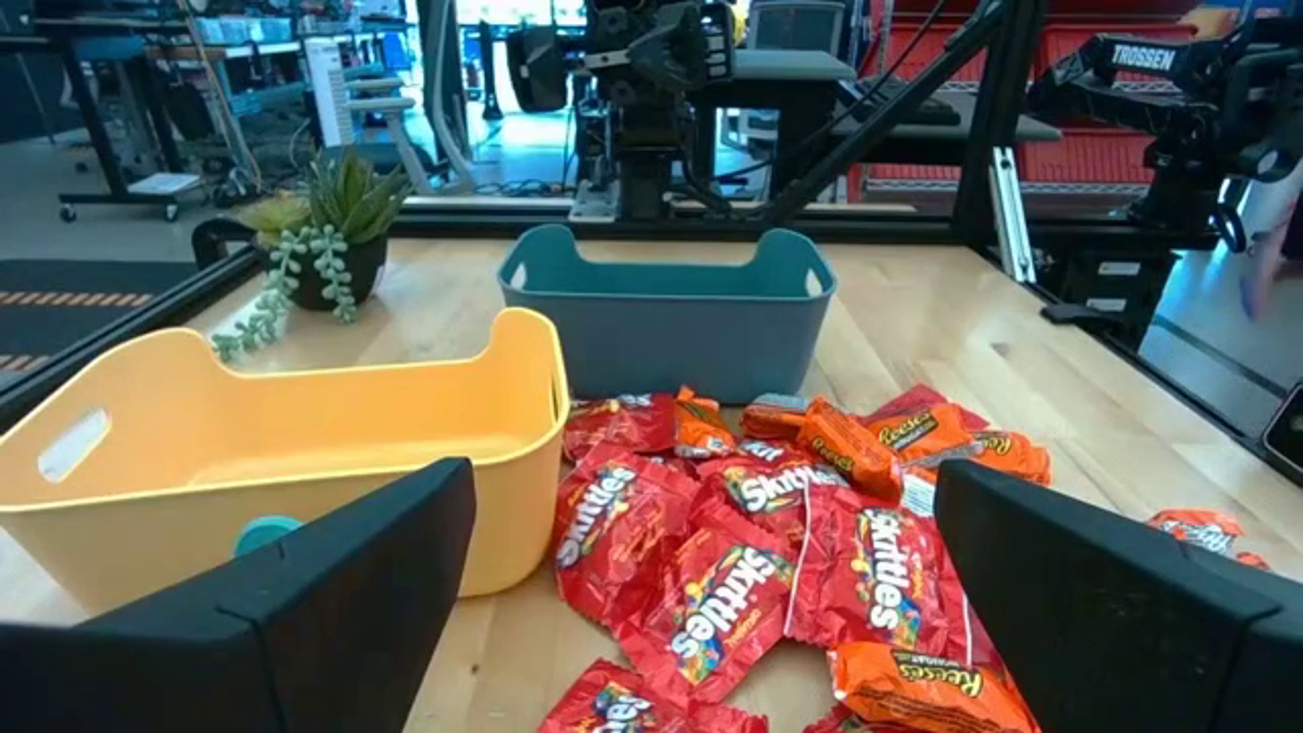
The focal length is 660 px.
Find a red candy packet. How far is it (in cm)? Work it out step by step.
Pixel: (703, 632)
Edge pixels: (658, 691), (766, 533)
Span in the image = √((766 - 658)² + (691 - 533)²) = 191 px
Actual span ≈ 8.0 cm
Depth = focal length · actual span / span in the image = 660 · 8.0 / 191 = 27.6 cm
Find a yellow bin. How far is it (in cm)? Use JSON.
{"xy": [174, 448], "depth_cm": 32.2}
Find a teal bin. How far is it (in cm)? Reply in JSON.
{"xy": [707, 326], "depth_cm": 37.5}
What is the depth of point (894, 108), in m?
0.652
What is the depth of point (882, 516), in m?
0.290
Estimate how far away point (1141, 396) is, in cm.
44.2
